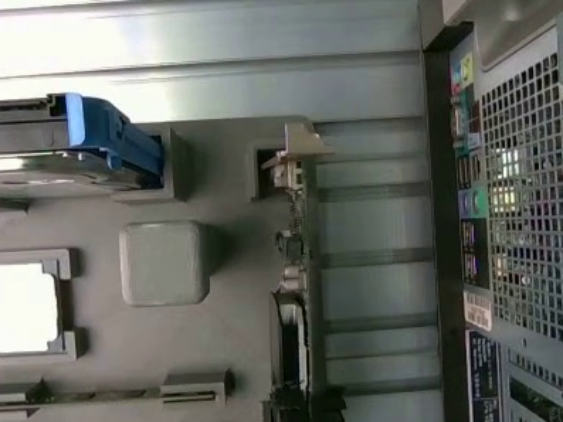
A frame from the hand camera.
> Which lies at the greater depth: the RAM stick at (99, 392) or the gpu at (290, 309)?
The RAM stick
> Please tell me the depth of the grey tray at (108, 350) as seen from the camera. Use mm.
About 325mm
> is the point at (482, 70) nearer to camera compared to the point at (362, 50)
Yes
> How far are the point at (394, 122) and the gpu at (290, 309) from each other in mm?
About 143mm
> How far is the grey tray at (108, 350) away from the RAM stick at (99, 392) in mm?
About 25mm
